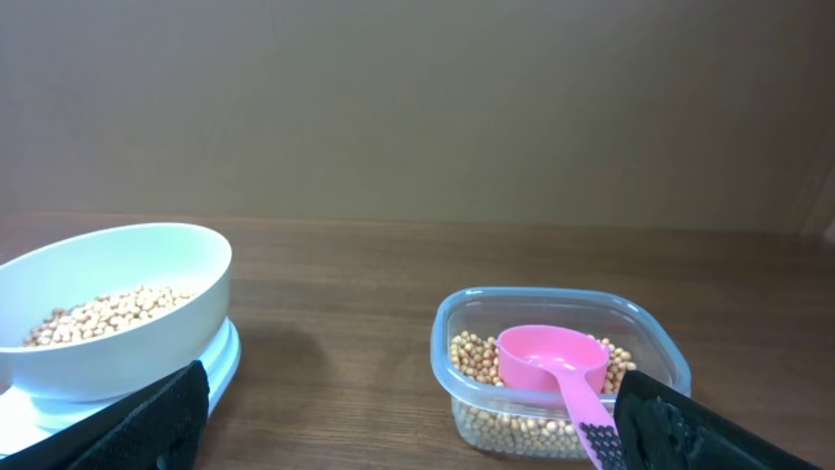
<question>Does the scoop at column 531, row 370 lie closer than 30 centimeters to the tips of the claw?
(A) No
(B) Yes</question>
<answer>B</answer>
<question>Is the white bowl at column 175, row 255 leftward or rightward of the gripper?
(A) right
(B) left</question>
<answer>B</answer>
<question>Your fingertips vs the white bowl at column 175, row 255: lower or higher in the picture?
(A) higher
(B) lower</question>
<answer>B</answer>
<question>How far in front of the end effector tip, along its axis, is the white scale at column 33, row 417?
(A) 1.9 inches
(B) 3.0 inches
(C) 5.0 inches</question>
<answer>C</answer>
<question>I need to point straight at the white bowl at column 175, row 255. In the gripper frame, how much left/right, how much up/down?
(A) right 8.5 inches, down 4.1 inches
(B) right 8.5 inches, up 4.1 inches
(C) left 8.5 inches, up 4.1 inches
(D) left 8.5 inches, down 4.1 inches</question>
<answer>D</answer>
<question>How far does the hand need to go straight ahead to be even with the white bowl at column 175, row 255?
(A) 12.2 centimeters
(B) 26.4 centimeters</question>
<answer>B</answer>
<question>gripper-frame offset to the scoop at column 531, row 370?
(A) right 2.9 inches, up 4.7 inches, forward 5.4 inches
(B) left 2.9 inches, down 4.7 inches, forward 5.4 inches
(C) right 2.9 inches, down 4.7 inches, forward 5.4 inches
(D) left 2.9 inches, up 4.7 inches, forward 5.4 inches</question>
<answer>C</answer>
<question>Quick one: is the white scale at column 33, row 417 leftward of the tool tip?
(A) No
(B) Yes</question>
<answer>B</answer>
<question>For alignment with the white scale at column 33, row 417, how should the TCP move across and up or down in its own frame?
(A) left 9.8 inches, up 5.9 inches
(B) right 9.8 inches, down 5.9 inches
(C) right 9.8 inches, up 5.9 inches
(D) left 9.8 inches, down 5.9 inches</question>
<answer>D</answer>
